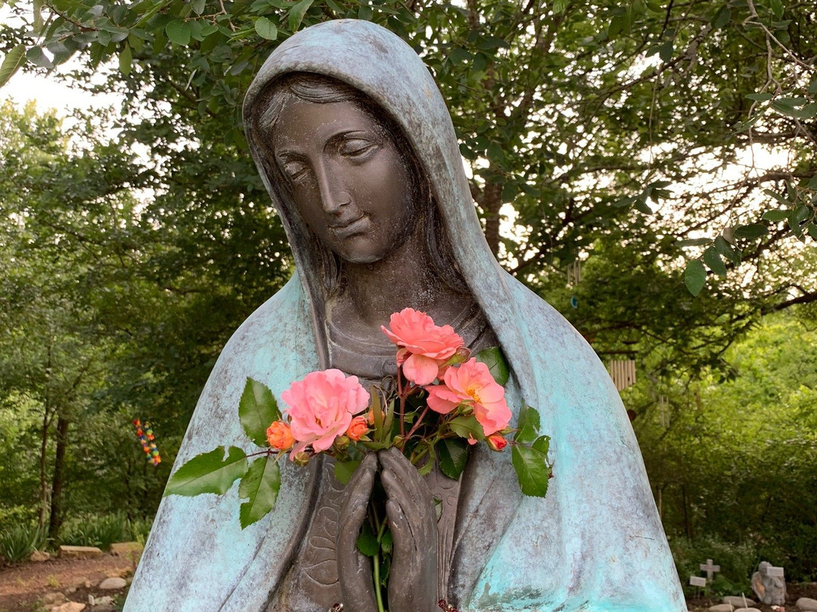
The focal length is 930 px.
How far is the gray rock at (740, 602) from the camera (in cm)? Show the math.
Opposite edges: (722, 601), (754, 602)
Physical span ≈ 29.0 cm
Span in the image = √((754 - 722)² + (602 - 601)²) = 32 px
Distance = focal length · physical span / span in the image = 930 · 29.0 / 32 = 842.8 cm
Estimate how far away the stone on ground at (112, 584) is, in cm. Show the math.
Opposite edges: (98, 584), (127, 583)
Physical span ≈ 30.3 cm
Span in the image = √((127 - 98)² + (584 - 583)²) = 29 px
Distance = focal length · physical span / span in the image = 930 · 30.3 / 29 = 971.7 cm
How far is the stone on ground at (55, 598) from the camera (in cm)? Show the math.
Opposite edges: (43, 600), (65, 597)
Physical span ≈ 22.7 cm
Span in the image = √((65 - 43)² + (600 - 597)²) = 22 px
Distance = focal length · physical span / span in the image = 930 · 22.7 / 22 = 959.6 cm
